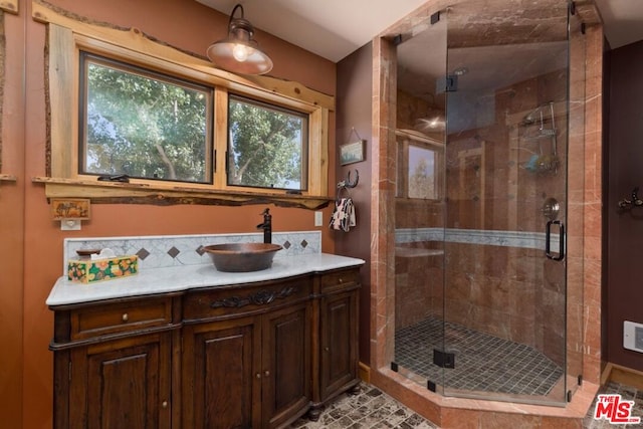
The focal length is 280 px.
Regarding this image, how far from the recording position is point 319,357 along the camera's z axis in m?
1.73

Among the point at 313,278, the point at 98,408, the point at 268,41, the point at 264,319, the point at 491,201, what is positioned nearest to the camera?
the point at 98,408

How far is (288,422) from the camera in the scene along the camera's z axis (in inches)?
61.7

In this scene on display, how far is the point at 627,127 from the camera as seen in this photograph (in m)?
2.17

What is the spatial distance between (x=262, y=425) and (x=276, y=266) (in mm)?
819

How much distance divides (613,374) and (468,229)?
149cm

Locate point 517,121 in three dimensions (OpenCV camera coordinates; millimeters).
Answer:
(1880, -894, 2699)

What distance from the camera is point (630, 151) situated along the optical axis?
2145 millimetres

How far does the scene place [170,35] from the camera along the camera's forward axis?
172cm

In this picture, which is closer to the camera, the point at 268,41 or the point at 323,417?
the point at 323,417

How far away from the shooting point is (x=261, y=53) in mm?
1602

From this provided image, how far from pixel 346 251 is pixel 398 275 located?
2.23ft

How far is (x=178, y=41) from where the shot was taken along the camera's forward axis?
1748 millimetres

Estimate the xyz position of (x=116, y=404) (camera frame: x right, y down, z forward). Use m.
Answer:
(-0.79, 0.73, 1.09)

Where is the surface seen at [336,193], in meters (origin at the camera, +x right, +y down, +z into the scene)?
(0.13, -0.19, 2.50)

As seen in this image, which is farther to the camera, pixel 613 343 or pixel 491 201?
pixel 491 201

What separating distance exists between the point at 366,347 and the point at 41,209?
2169 mm

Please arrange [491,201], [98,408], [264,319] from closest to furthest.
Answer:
1. [98,408]
2. [264,319]
3. [491,201]

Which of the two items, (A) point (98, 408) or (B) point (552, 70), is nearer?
(A) point (98, 408)

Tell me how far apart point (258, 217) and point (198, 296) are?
876mm

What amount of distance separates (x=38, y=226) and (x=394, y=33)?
245cm

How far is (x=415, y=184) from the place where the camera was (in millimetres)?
3049

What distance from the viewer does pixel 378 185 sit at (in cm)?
212
